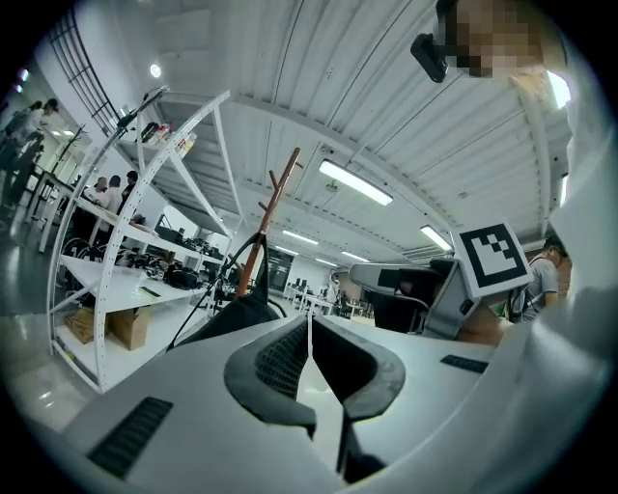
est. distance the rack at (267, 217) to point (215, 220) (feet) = 3.7
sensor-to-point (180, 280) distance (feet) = 3.9
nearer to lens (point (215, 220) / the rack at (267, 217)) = rack at (267, 217)
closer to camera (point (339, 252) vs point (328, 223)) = point (328, 223)
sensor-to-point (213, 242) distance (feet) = 17.4
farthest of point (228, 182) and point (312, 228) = point (312, 228)
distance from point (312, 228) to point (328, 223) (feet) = 2.4
